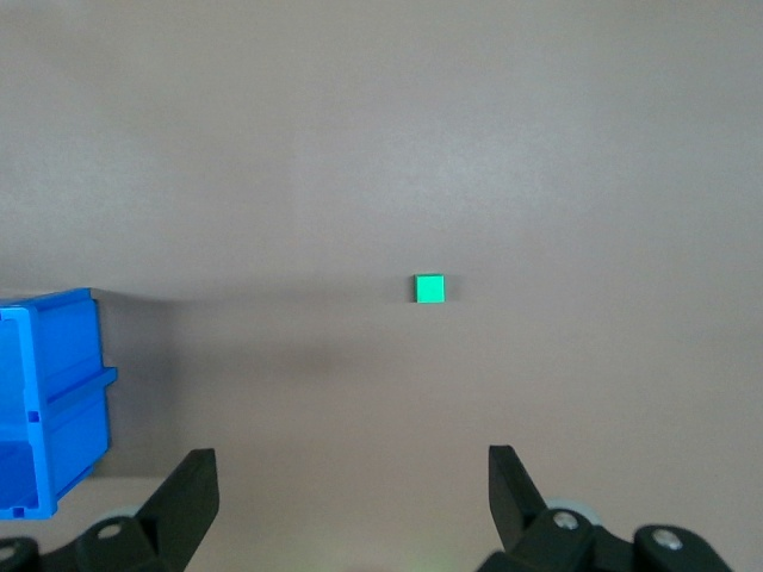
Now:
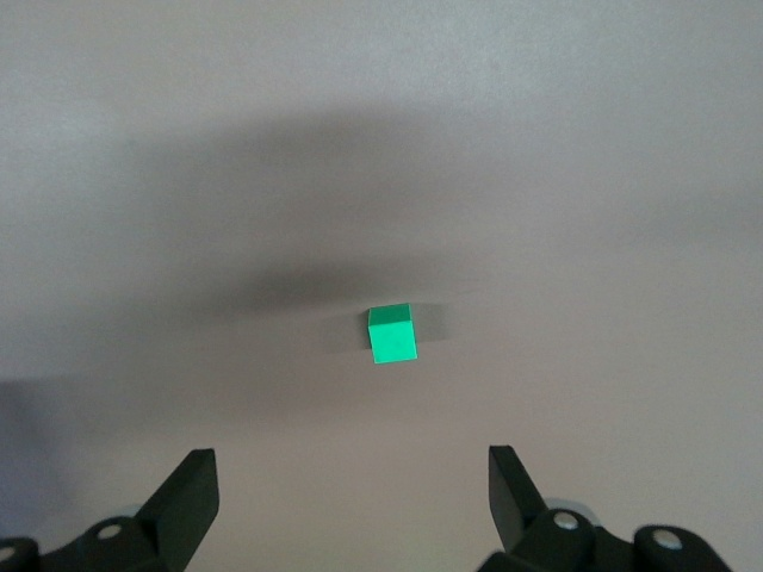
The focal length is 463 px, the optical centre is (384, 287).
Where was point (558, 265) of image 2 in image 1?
[535, 258]
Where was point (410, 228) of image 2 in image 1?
[449, 224]
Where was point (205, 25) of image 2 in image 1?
[354, 101]
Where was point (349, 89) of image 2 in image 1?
[425, 143]
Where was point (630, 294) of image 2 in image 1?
[577, 282]
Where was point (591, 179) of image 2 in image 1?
[554, 207]
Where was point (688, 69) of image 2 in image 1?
[605, 154]
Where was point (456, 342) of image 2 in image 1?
[469, 303]
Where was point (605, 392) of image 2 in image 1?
[563, 351]
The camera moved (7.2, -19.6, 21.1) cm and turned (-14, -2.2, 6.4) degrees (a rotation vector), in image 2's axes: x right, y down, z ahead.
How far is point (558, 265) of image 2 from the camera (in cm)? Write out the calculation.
Same point in image 1: (535, 258)
Lens distortion: small
Corrected for the turn = (535, 258) rotated by (14, 2.2, -6.4) degrees = (552, 120)
Disparity in y = 120 - 265 = -145 px
Pixels from centre = 120 - 287 = -167 px
Depth = (focal length * move down - pixels from centre * move ahead) / disparity = (463 * (-19.6) - (-167) * 21.1) / (-145) = (-9074.8 - (-3523.7)) / (-145) = -5551.1 / (-145) = 38.3 cm
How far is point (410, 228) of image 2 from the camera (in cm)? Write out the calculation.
Same point in image 1: (449, 224)
Lens distortion: small
Corrected for the turn = (449, 224) rotated by (14, 2.2, -6.4) degrees = (458, 93)
Disparity in y = 93 - 228 = -135 px
Pixels from centre = 93 - 287 = -194 px
Depth = (focal length * move down - pixels from centre * move ahead) / disparity = (463 * (-19.6) - (-194) * 21.1) / (-135) = (-9074.8 - (-4093.4)) / (-135) = -4981.4 / (-135) = 36.9 cm
